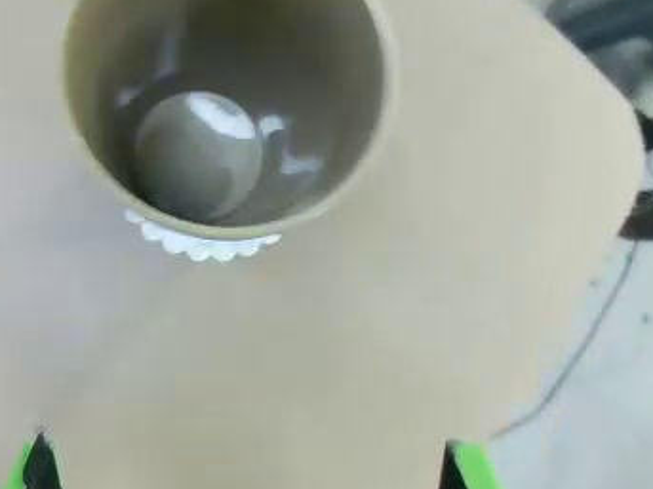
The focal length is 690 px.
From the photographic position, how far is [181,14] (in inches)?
8.71

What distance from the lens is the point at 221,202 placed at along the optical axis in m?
0.313

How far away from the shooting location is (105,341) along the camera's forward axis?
1.003 ft

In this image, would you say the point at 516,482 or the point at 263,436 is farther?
the point at 516,482

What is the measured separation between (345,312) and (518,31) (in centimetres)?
17.8

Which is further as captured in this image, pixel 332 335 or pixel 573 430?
pixel 573 430

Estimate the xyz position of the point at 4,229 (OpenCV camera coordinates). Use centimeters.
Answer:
(-14.8, -0.8, 29.6)

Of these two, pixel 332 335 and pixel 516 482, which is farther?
pixel 516 482

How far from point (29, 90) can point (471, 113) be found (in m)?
0.218

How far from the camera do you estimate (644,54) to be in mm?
1409

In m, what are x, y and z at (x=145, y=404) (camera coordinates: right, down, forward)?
(-0.084, 0.075, 0.310)

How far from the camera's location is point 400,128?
0.336 m

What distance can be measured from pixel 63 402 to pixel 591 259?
28.1 centimetres

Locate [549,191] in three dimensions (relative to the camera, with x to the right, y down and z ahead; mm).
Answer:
(119, -29, 354)

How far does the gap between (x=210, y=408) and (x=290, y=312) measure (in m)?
0.059

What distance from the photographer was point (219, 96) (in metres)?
0.312

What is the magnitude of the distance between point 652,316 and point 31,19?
145.2 cm

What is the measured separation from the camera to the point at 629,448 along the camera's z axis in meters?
1.414

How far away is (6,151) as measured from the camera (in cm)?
29.6

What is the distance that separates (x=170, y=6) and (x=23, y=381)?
0.189m

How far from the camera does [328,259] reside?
0.329 meters
